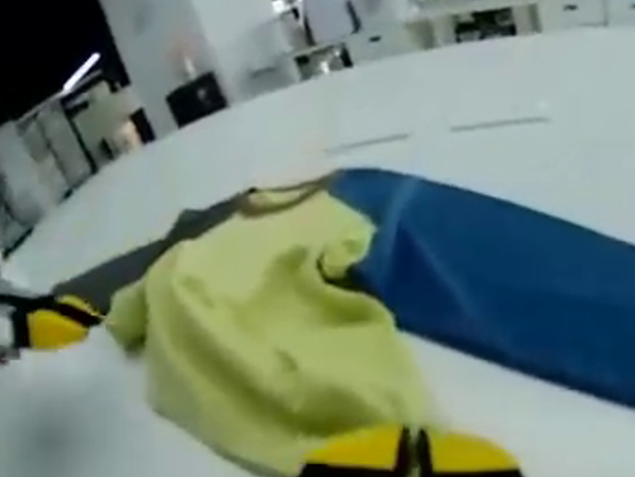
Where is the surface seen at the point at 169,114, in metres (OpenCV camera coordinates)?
(-1.242, -0.986, 2.914)

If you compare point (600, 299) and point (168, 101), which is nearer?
point (600, 299)

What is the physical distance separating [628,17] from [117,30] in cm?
363.7

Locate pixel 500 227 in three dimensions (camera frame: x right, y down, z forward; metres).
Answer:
(0.128, -0.008, 0.253)

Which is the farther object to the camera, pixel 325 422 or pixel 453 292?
pixel 453 292

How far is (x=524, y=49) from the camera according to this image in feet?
2.161

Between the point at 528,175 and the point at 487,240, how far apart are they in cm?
9.4

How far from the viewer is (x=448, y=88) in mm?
573

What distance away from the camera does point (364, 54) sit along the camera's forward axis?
2217mm

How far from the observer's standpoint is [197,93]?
249.8 cm

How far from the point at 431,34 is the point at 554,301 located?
2.924 meters

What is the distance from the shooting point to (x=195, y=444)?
20.7cm

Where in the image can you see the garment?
[268, 323]

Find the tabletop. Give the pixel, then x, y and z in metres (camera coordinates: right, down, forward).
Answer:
[630, 138], at (0.291, -0.100, 0.274)

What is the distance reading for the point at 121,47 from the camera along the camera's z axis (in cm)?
270.4

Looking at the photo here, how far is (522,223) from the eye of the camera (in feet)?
0.806

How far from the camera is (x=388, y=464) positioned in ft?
0.276

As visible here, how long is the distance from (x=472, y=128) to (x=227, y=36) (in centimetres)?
272.9

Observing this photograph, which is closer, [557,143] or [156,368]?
[156,368]
